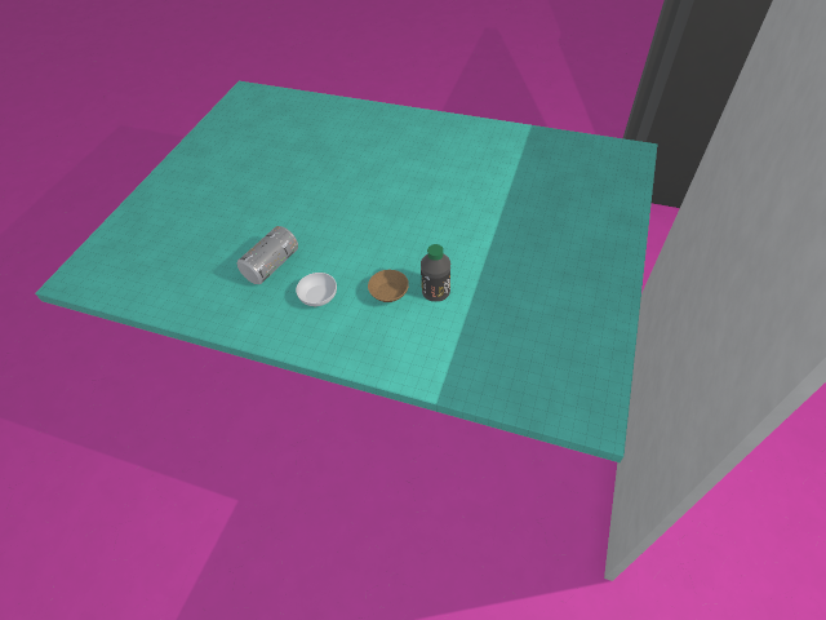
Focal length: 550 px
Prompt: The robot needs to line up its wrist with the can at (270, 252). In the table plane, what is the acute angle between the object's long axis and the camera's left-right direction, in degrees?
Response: 57

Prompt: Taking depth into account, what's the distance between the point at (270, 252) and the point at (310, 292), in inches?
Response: 4.6

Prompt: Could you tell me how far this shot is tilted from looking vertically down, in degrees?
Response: 38

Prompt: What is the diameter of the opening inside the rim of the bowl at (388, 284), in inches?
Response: 3.0

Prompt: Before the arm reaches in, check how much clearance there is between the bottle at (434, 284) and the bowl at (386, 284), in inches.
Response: 1.0

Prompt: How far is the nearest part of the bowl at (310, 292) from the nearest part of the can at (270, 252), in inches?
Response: 2.6

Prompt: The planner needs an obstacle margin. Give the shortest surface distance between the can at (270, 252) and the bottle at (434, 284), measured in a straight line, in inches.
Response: 11.2

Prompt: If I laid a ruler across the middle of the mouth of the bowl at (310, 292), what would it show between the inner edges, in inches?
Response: 3.1

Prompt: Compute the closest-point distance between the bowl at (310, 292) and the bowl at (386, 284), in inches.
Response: 2.5

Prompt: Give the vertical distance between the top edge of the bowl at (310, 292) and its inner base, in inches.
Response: 0.9

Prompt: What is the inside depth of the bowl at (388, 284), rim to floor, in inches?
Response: 0.8

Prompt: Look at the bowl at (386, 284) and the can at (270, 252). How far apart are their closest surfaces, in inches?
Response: 7.4

